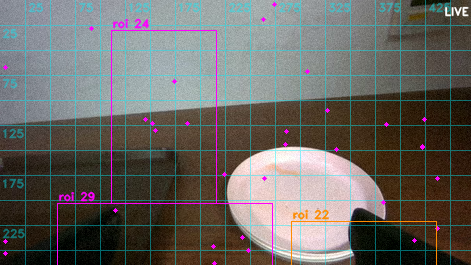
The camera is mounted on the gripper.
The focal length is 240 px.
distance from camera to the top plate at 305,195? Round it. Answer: approximately 31cm
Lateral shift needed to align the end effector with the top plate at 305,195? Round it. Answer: right 9cm
